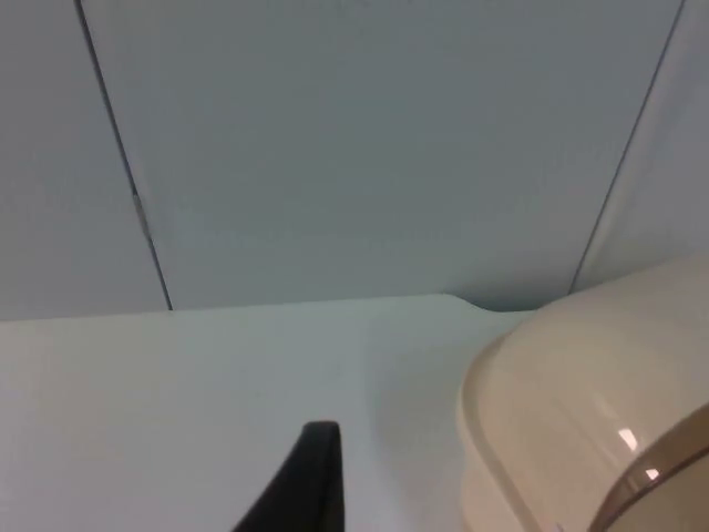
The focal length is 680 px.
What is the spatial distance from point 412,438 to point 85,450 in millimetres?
264

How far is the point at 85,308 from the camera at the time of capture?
25.13 inches

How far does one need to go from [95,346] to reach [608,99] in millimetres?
483

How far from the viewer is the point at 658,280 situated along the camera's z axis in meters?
0.387

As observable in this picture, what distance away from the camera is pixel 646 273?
1.327 ft

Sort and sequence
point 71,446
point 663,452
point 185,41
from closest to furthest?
1. point 663,452
2. point 185,41
3. point 71,446

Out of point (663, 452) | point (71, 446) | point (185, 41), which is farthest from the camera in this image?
point (71, 446)

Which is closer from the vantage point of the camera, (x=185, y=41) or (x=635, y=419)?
(x=635, y=419)

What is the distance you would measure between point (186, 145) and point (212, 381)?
0.689ft

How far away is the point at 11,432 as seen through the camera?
0.560 m

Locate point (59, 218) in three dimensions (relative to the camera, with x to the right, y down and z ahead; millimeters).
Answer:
(-241, -48, 552)

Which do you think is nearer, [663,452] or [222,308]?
[663,452]

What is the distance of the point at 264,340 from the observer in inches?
24.84

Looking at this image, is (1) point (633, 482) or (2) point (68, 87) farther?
(2) point (68, 87)

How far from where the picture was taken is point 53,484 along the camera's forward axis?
0.529 m

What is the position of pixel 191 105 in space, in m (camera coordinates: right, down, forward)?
(-0.119, -0.122, 0.483)

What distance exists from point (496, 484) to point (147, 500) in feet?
0.905

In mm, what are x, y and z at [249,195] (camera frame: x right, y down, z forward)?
(-89, -67, 553)

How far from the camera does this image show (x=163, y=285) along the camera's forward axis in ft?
2.057

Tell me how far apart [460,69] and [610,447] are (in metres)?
0.284

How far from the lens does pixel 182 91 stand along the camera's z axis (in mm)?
474

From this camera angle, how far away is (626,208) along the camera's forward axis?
0.610 metres

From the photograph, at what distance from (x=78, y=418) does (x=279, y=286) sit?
0.675ft
